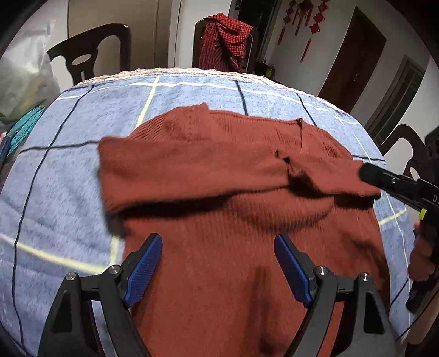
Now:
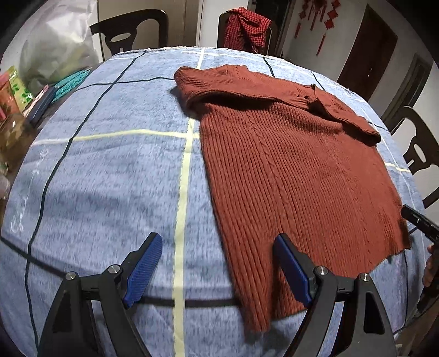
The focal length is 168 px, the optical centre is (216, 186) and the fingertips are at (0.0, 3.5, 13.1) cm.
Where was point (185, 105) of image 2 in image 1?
[106, 213]
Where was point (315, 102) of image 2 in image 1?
[299, 176]
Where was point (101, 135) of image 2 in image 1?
[36, 252]
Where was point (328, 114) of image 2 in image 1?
[316, 190]
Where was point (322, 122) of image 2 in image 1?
[306, 211]
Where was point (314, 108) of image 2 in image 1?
[296, 181]
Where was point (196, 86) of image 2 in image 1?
[117, 177]
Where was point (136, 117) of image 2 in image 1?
[60, 230]
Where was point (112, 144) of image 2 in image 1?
[45, 269]
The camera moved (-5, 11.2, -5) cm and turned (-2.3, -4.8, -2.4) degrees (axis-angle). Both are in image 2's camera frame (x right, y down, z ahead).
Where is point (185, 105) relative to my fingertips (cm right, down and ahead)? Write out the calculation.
Same point in image 1: (106, 213)
Lens distortion: too large to triangulate
Estimated depth ≈ 18.3 cm
Right of the camera ≈ -3.7 cm
Down from the camera ≈ -9.7 cm
From the fingertips = (right, down, depth) − fingertips = (-3.7, -9.7, 18.3) − (0.0, 3.5, 13.1) = (-3.7, -13.2, 5.2) cm
Between the fingers? no
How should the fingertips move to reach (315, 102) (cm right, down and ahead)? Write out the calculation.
Same point in image 1: (299, 176)
Lens distortion: too large to triangulate
Estimated depth ≈ 20.1 cm
Right of the camera ≈ 15.1 cm
Down from the camera ≈ -13.0 cm
From the fingertips = (right, down, depth) − fingertips = (15.1, -13.0, 20.1) − (0.0, 3.5, 13.1) = (15.1, -16.5, 7.0) cm
Between the fingers? no
